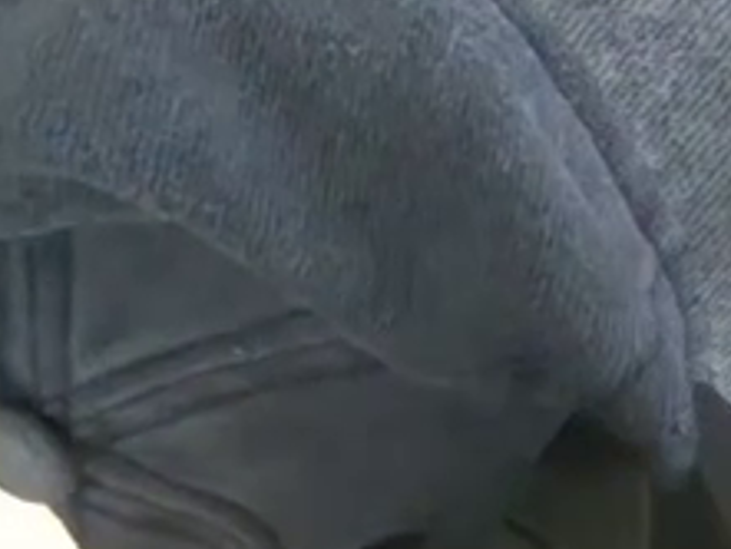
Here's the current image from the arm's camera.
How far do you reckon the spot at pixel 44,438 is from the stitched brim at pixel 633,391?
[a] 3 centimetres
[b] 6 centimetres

[b] 6 centimetres

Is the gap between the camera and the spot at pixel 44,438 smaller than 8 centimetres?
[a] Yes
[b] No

[b] No

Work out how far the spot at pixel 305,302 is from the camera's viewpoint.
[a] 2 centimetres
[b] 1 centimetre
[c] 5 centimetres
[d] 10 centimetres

[d] 10 centimetres

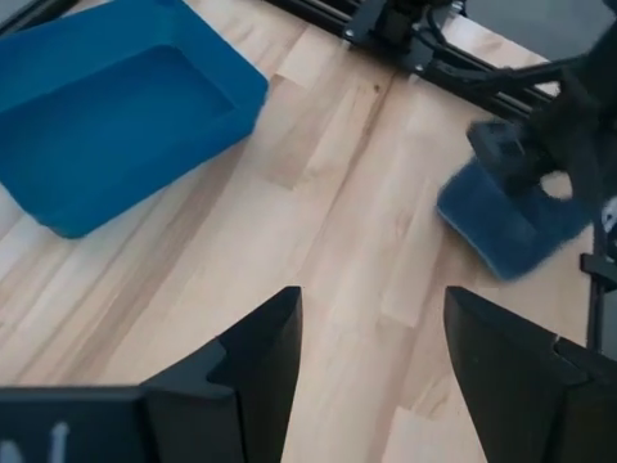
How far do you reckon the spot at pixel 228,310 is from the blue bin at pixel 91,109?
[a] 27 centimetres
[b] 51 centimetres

[a] 27 centimetres

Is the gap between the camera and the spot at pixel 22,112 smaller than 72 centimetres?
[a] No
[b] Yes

[b] Yes

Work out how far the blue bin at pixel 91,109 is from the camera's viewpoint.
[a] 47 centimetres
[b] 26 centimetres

[a] 47 centimetres

